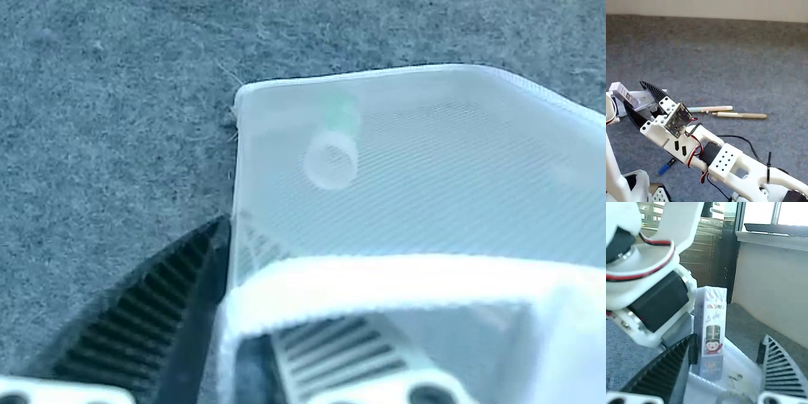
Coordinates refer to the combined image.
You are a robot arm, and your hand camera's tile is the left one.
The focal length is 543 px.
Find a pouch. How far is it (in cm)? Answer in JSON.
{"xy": [441, 175], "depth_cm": 24.1}
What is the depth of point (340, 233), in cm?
24.0
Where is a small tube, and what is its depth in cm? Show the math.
Location: (333, 152)
Endpoints: (329, 189), (334, 95)
Size in the image = √((334 − 329)² + (189 − 95)²) = 94 px
Physical size ≈ 4.4 cm
Distance from the camera = focal length × physical size ÷ size in the image = 543 × 4.4 ÷ 94 = 25.4 cm
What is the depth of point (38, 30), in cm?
27.5
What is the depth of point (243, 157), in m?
0.258
